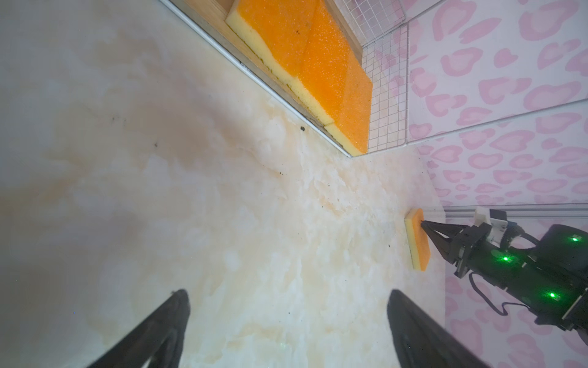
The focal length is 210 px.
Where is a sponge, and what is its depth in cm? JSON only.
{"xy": [272, 24], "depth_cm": 17.6}
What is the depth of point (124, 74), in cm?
12.8
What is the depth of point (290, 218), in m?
0.214
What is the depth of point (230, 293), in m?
0.162
